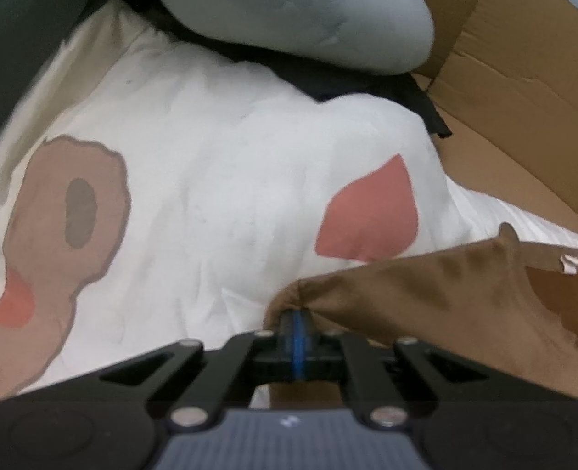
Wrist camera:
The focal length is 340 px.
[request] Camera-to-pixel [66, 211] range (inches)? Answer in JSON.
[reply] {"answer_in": 5.6}
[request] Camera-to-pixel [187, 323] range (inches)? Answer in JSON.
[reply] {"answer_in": 5.7}
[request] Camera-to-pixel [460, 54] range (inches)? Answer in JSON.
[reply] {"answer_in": 12.3}
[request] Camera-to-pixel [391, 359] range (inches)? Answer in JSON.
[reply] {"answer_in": 3.3}
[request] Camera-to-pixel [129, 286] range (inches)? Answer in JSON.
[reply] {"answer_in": 5.7}
